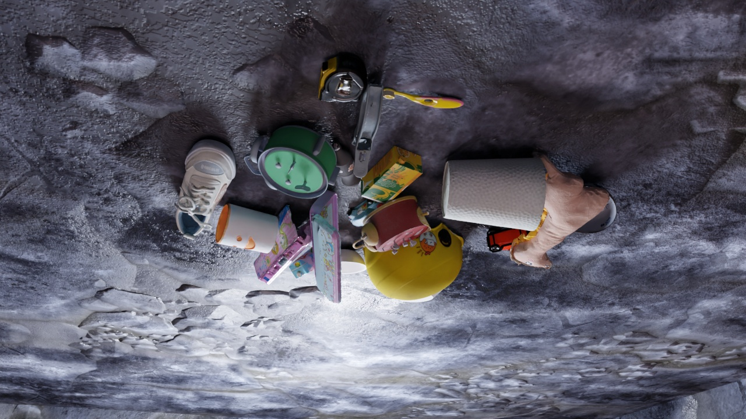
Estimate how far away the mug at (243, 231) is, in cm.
108.3
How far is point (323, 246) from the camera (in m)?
1.03
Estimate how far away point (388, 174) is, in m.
0.96
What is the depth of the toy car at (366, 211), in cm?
109.3
